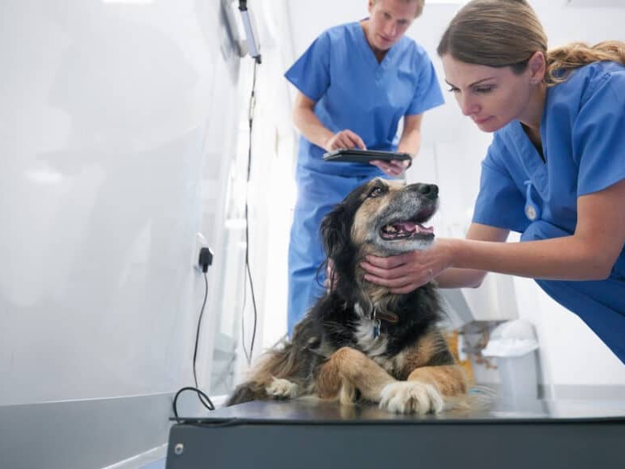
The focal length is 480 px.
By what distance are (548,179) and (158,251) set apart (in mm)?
1277

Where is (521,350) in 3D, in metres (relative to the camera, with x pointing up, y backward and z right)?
(-1.13, -4.53, 2.04)

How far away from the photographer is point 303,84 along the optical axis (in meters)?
2.37

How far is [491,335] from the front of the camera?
204 inches

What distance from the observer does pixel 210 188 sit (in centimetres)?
227

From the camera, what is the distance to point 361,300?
4.86 ft

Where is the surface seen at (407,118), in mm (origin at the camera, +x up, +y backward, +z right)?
(618, -2514, 510)

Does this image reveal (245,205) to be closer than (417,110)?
No

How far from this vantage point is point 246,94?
3045 millimetres

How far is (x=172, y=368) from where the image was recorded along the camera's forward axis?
1.88 metres

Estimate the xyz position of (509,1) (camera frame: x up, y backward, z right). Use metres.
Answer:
(0.69, -1.38, 0.58)

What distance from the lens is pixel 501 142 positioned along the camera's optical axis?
167 centimetres

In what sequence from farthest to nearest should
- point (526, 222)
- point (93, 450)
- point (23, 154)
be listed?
1. point (526, 222)
2. point (93, 450)
3. point (23, 154)

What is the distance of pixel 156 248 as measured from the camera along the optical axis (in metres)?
1.64

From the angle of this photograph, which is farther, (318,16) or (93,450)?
(318,16)

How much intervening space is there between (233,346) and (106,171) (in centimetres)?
239

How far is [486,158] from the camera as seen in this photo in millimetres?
1779

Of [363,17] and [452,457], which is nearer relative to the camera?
[452,457]

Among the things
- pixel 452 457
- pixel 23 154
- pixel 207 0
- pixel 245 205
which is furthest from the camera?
pixel 245 205

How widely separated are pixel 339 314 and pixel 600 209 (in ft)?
2.57

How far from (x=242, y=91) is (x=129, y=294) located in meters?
1.77

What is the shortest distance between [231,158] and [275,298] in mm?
2463

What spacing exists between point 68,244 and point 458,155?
6.42 metres
